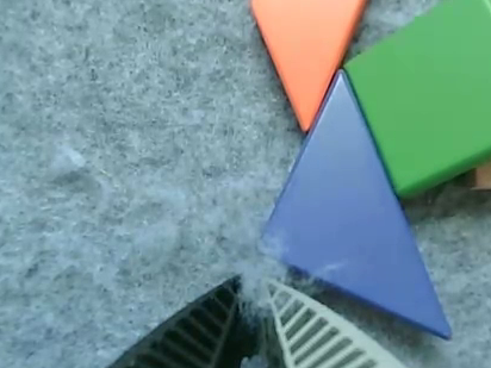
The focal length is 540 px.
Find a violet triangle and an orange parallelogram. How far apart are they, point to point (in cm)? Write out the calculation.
Violet triangle: at (354, 218), depth ≈ 12.0 cm
Orange parallelogram: at (316, 6), depth ≈ 12.6 cm
Difference across the image ≈ 5.0 cm
Depth difference = 12.6 − 12.0 = 0.6 cm
Distance = √(difference across the image² + depth difference²) = √(5.0² + 0.6²) = 5.0 cm
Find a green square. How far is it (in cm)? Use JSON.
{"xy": [447, 89], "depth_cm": 11.5}
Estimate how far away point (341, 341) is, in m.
0.100
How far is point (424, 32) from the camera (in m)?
0.118
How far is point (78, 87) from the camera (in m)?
0.138
